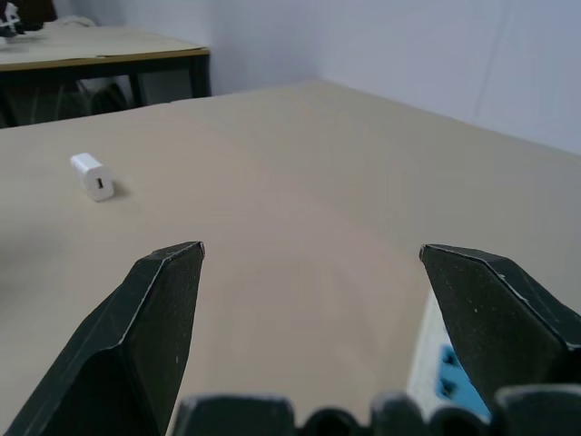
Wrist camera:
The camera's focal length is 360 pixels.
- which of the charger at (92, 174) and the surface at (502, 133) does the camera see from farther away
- The surface at (502, 133)
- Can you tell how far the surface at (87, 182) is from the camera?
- ~14.3 in
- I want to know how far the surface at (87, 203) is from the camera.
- ~14.8 in
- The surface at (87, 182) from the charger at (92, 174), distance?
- ~0.4 in
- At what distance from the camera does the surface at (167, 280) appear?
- ~2.9 in
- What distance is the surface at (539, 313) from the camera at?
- ~2.4 in
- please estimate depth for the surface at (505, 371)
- ~2.7 in
